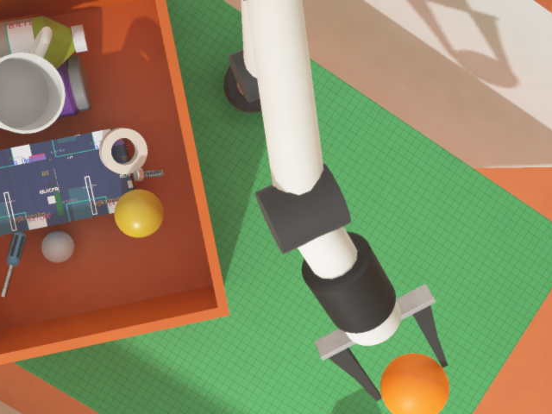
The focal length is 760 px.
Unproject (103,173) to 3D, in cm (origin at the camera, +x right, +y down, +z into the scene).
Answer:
(-20.6, -4.0, 90.3)

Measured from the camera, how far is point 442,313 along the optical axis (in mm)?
1034

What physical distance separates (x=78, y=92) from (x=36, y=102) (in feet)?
0.202

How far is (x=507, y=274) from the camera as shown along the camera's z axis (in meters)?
1.042

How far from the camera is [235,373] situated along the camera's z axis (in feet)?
3.297

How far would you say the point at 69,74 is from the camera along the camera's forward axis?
892 mm

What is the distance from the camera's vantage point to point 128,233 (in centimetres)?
87.1

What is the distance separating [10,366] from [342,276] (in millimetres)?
1311

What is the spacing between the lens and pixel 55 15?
0.954 meters

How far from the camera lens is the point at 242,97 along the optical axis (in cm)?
95.5

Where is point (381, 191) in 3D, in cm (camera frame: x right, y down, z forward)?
(14.1, -2.1, 101.7)

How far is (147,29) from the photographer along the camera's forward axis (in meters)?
0.968

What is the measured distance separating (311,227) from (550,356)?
1.484m
